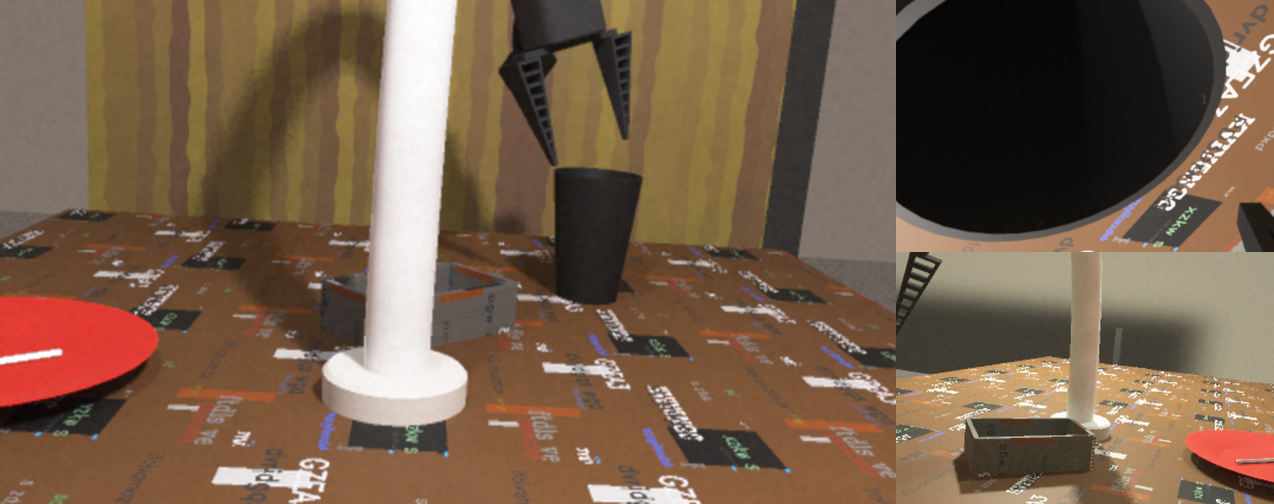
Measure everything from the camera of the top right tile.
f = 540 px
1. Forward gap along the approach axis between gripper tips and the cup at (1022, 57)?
8.6 cm
